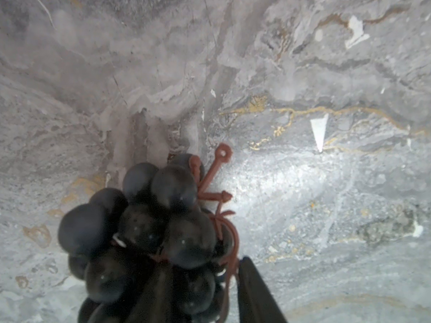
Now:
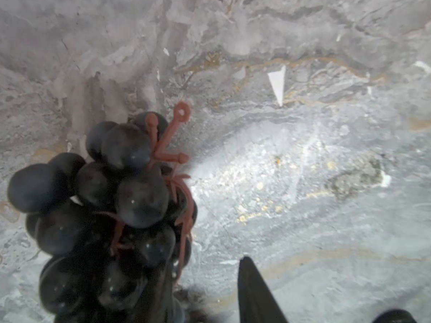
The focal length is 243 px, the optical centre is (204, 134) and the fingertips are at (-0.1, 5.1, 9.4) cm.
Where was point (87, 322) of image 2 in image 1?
out of view
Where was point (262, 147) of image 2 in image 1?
[298, 190]
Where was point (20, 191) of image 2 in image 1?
[71, 235]
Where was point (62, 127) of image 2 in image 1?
[103, 159]
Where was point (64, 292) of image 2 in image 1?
out of view
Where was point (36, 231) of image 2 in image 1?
[86, 275]
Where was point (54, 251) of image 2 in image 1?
[102, 298]
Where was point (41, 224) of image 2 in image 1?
[91, 269]
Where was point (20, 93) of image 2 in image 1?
[66, 123]
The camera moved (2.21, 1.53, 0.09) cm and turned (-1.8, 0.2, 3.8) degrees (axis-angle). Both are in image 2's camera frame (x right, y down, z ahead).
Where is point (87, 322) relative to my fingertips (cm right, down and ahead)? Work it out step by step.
Match in image 1: out of view, so can't triangulate
Estimated depth: about 9.3 cm
Right of the camera: about -4.5 cm
Down from the camera: about 6.8 cm
From the fingertips = (right, down, depth) - fingertips = (-4.5, 6.8, 9.3) - (-0.1, 5.1, 9.4) = (-4.4, 1.7, -0.1) cm
Is that point where the fingertips would close? maybe
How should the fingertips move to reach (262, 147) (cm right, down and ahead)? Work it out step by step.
Match in image 1: (298, 190)
Lens distortion: small
Corrected for the turn = (298, 190) rotated by (1.8, -0.2, -3.8) degrees = (300, 176)
Shift in x = 300 - 262 = 38 px
Pixels from centre = 300 - 204 = 96 px
Depth = (focal length * move right - pixels from centre * move ahead) / shift = (243 * 2.21 - 96 * 0.09) / 38 = (537.03 - 8.64) / 38 = 528.39 / 38 = 13.9 cm
Right of the camera = (x - centre x) * depth / focal length = (262 - 204) * 13.9 / 243 = 3.3 cm
Down from the camera = (y - centre y) * depth / focal length = (147 - 134) * 13.9 / 243 = 0.7 cm
From the fingertips = (right, down, depth) - fingertips = (3.3, 0.7, 13.9) - (-0.1, 5.1, 9.4) = (3.4, -4.4, 4.5) cm
Is that point where the fingertips would close? no
